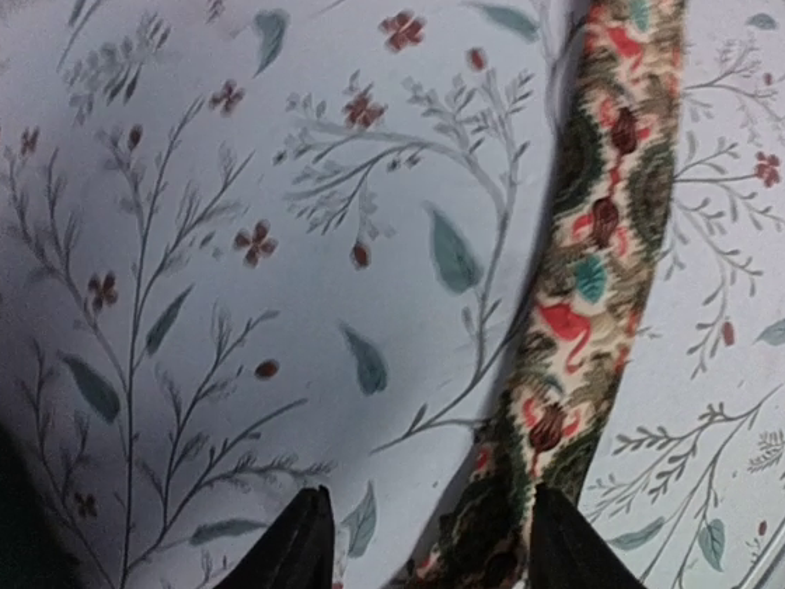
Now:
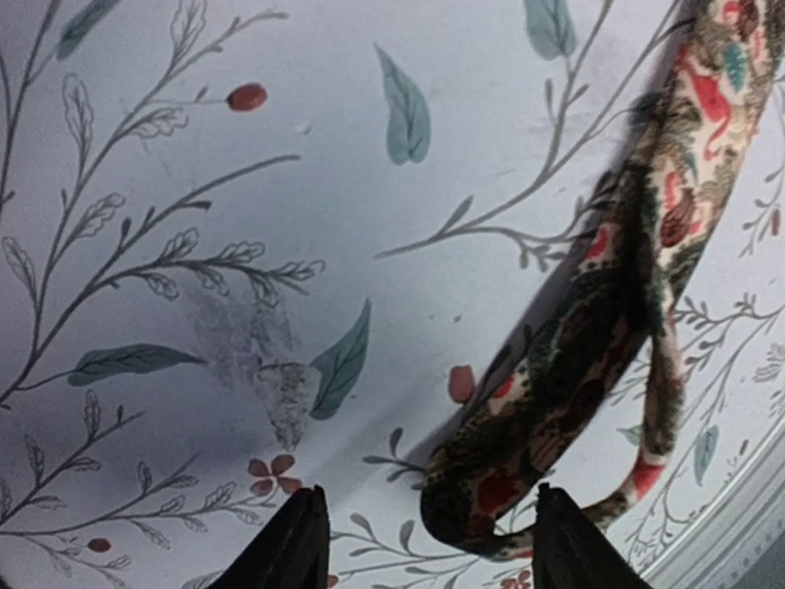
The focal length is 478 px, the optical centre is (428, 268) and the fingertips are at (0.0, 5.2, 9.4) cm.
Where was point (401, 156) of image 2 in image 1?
[371, 388]
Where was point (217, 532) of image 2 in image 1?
out of view
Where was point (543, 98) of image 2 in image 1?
[463, 323]
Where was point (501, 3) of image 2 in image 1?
[416, 264]
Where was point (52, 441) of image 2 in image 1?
[180, 581]
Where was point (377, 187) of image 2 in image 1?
[360, 410]
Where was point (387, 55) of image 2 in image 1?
[345, 327]
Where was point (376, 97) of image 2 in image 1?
[346, 356]
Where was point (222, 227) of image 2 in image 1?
[269, 447]
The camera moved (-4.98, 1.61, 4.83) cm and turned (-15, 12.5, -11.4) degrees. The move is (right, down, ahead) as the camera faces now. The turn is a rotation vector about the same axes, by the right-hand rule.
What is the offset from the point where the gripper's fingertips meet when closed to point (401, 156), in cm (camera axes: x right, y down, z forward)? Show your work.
Match in image 1: (371, 388)
Lens distortion: small
Corrected for the turn = (371, 388) rotated by (15, -12.5, 11.4) degrees = (253, 239)
Disparity in x = 253 - 401 = -148 px
Pixels from centre = 253 - 428 = -175 px
Depth = (focal length * move right - pixels from centre * move ahead) / disparity = (478 * (-4.98) - (-175) * 4.83) / (-148) = (-2380.44 - (-845.25)) / (-148) = -1535.19 / (-148) = 10.4 cm
Right of the camera = (x - centre x) * depth / focal length = (401 - 428) * 10.4 / 478 = -0.6 cm
Down from the camera = (y - centre y) * depth / focal length = (156 - 268) * 10.4 / 478 = -2.4 cm
From the fingertips = (right, down, depth) - fingertips = (-0.6, -2.4, 10.4) - (0.0, 5.2, 9.4) = (-0.6, -7.6, 1.0) cm
Between the fingers? no
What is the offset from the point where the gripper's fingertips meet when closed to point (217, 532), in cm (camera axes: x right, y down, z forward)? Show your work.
Match in image 1: out of view, so can't triangulate
Estimated depth ~ 10.9 cm
Right of the camera ~ -5.8 cm
Down from the camera ~ 7.2 cm
From the fingertips = (right, down, depth) - fingertips = (-5.8, 7.2, 10.9) - (0.0, 5.2, 9.4) = (-5.8, 2.0, 1.5) cm
Between the fingers? no
